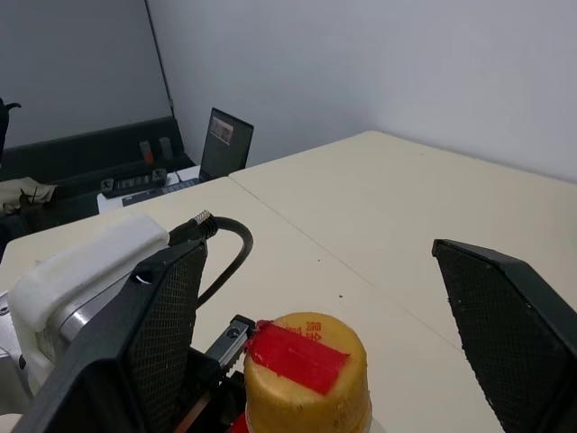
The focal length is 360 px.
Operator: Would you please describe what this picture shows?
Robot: A gripper's two black textured fingers are over a pale tabletop, with a yellow-topped object bearing a red strip between them and a laptop in the background.
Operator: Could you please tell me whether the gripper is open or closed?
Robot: The gripper is open.
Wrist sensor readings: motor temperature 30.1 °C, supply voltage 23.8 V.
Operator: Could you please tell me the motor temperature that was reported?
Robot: 30.1 °C
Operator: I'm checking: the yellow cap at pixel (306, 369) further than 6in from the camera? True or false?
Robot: False
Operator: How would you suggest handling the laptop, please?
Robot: Gently, keeping it level and supported.
